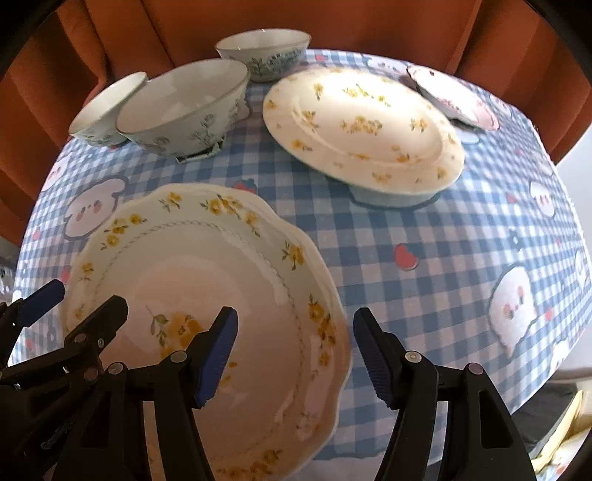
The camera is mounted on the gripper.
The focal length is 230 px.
Is pixel (x=144, y=339) nearer the camera than pixel (x=194, y=103), or is it the reverse?
Pixel (x=144, y=339)
Depth of pixel (x=372, y=184) from the viewer? I need it in cm.
14.4 centimetres
quick q: pixel (x=477, y=349) farther from cam than pixel (x=322, y=429)? Write 1 for yes and 0 for no.
1
how far between pixel (x=477, y=349) and pixel (x=198, y=130)
I need it in cm.
28.2 centimetres
Estimate the camera's range to pixel (x=157, y=274). I need it in cm.
14.6 centimetres
